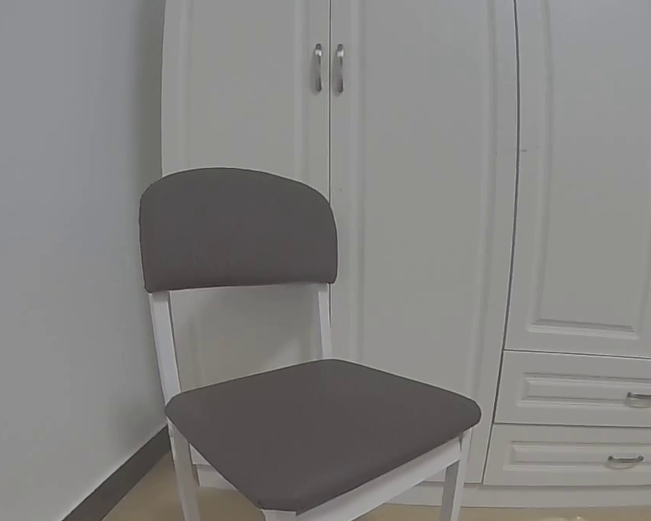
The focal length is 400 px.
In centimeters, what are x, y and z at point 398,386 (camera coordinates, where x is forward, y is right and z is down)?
(62.6, 12.0, 20.2)

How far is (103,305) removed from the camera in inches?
39.04

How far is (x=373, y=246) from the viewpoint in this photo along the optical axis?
882 millimetres

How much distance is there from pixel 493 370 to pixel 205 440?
2.214 ft

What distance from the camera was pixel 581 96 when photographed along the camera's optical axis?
2.632 ft

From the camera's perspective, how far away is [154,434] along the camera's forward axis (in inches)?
44.96

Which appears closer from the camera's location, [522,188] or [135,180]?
[522,188]

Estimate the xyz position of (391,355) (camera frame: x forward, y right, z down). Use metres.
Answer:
(0.886, 0.151, 0.209)

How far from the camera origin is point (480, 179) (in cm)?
84.4

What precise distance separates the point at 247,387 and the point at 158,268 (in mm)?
236

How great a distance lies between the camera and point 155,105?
4.210 ft

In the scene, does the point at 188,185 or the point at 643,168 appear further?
the point at 643,168

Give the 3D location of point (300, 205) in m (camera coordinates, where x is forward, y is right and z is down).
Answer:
(0.790, -0.048, -0.106)

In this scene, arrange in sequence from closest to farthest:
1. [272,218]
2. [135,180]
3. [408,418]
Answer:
[408,418]
[272,218]
[135,180]

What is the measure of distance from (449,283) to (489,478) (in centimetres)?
50.9

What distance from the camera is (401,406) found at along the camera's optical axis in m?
0.54

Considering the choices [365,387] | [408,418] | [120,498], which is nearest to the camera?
[408,418]

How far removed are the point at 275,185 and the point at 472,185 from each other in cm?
40.7

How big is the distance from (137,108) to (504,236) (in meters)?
1.08

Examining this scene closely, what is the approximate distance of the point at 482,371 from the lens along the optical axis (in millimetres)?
854

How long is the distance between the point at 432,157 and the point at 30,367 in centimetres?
95.6

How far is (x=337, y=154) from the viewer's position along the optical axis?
2.903 feet

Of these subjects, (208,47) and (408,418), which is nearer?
(408,418)
